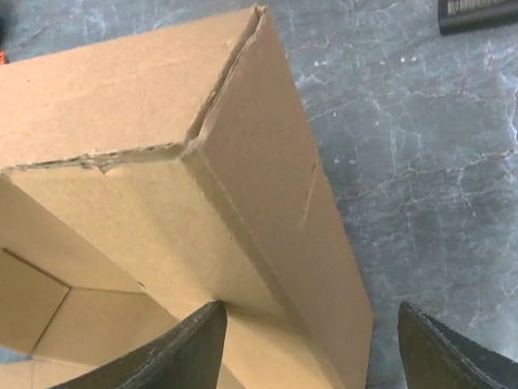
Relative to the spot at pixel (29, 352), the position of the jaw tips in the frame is higher.
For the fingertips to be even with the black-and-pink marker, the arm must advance 7.5 inches.
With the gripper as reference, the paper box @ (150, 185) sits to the left.
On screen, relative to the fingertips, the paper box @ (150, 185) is higher.
